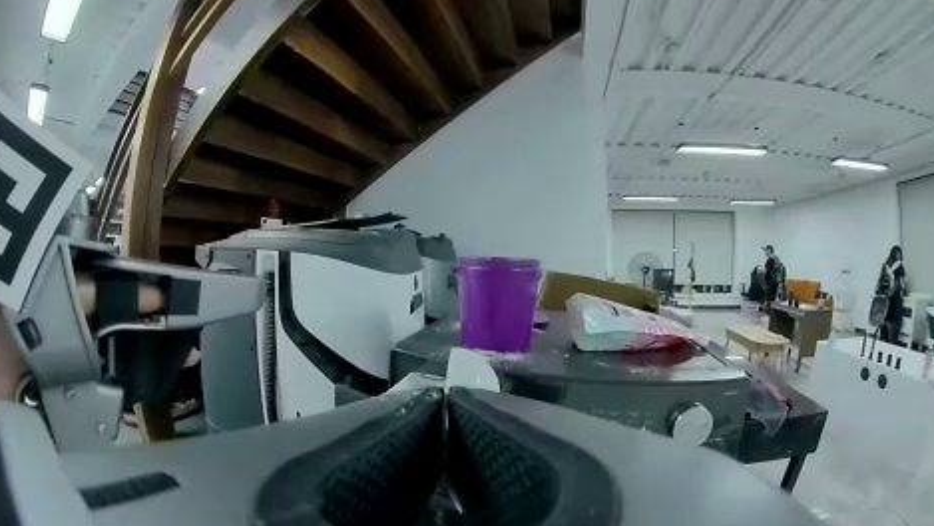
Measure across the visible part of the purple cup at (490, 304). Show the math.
Real span ~ 13.8 cm
Opposite edges: (461, 304), (536, 304)
Span in pixels = 536 - 461 = 75 px
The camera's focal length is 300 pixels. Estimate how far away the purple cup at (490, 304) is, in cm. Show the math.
Depth = focal length * real span / span in pixels = 300 * 13.8 / 75 = 55.2 cm
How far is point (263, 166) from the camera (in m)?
1.568
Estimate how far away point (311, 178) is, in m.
1.927
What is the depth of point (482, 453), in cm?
8.3
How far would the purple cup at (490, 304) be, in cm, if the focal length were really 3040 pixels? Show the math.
Depth = focal length * real span / span in pixels = 3040 * 13.8 / 75 = 559.4 cm
